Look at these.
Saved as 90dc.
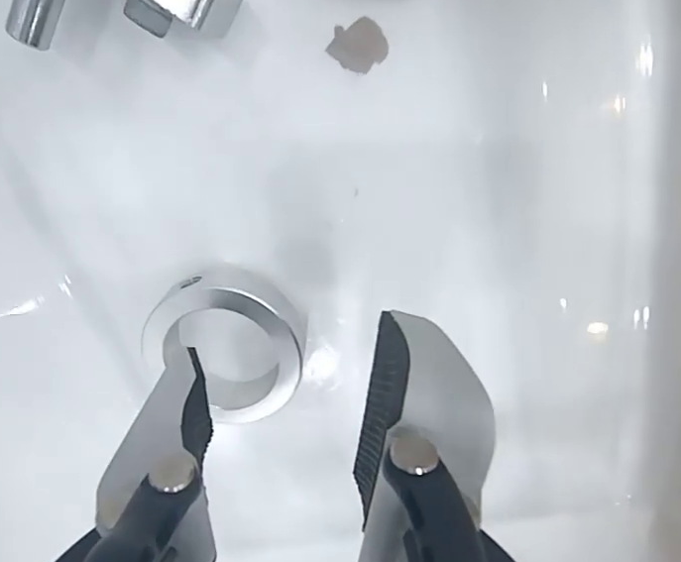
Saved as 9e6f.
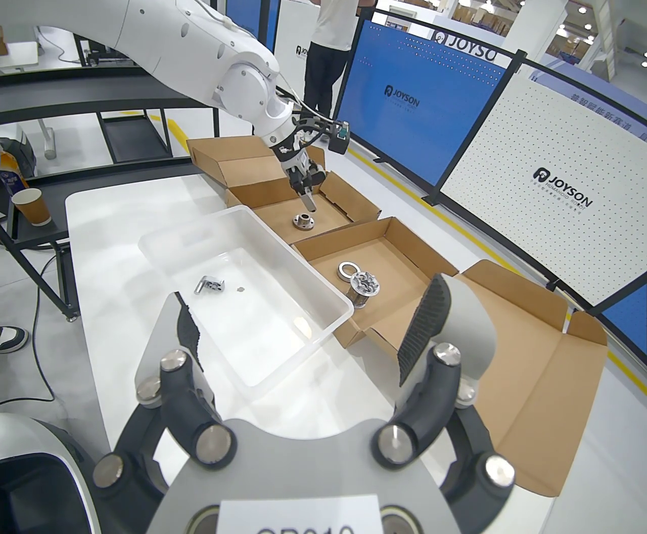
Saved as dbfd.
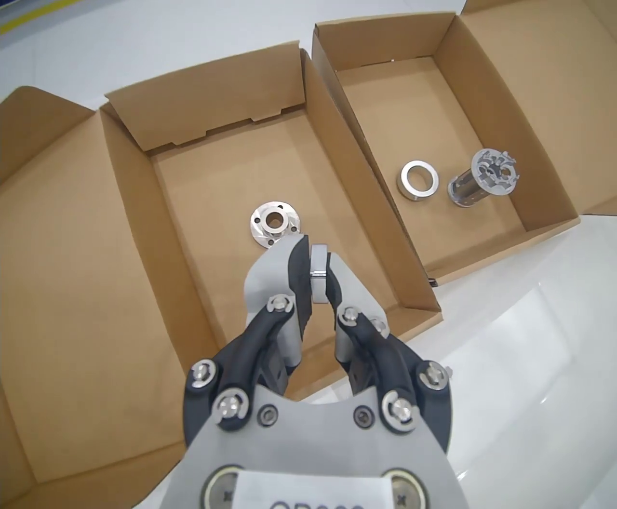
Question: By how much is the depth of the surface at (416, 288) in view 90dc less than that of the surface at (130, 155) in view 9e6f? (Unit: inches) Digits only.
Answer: 54.9

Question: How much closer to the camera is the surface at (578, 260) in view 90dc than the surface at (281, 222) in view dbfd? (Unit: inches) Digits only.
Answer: 4.5

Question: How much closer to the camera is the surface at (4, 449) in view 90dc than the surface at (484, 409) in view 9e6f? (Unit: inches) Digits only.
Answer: 3.8

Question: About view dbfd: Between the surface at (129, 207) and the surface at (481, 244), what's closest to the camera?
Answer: surface at (129, 207)

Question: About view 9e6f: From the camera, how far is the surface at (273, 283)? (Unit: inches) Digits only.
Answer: 18.3

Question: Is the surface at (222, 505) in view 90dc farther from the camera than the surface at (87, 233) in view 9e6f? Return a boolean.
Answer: false

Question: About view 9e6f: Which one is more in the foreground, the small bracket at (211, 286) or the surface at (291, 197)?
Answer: small bracket at (211, 286)

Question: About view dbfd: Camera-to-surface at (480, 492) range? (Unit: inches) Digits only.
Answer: 9.5

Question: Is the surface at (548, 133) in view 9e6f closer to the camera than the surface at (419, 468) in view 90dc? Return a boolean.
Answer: false

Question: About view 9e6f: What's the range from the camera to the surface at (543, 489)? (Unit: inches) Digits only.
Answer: 7.9

